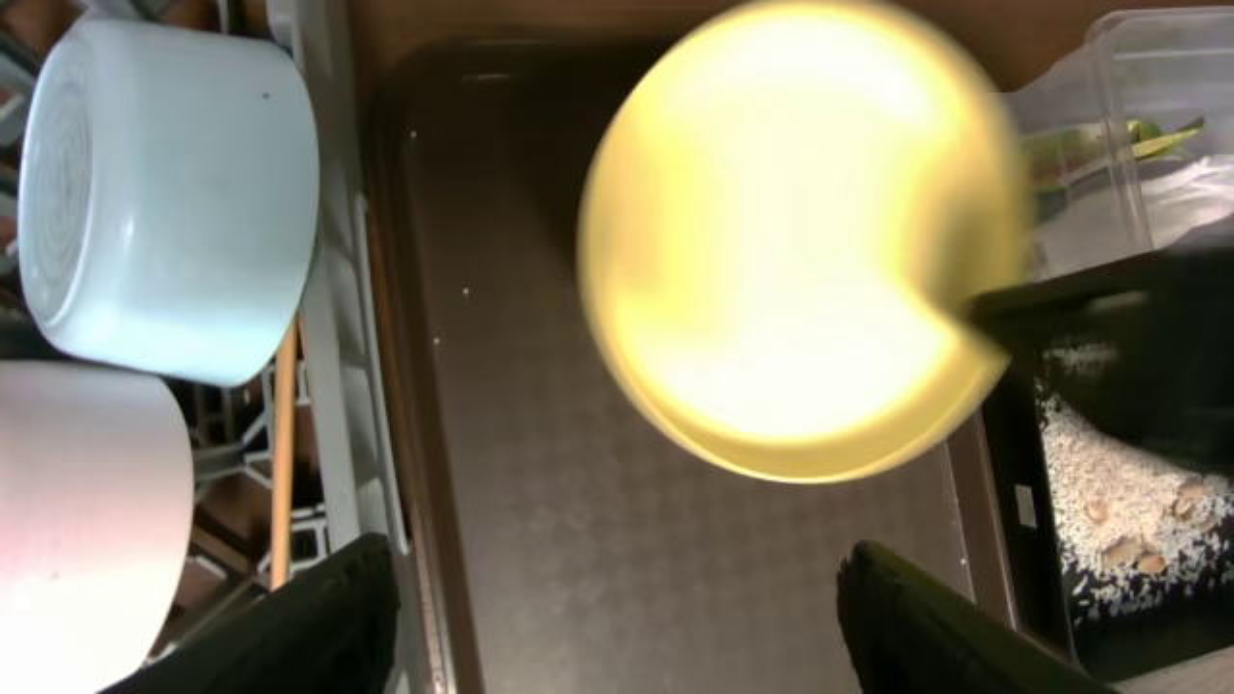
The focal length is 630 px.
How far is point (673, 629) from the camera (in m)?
0.307
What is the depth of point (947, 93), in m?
0.250
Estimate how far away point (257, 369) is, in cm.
19.6
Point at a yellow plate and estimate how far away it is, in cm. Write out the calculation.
Pixel: (803, 220)
Edges: (581, 241), (1022, 241)
Size in the image = 1022 - 581 = 441 px
True size ≈ 18.0 cm
Depth = focal length × true size / size in the image = 630 × 18.0 / 441 = 25.7 cm
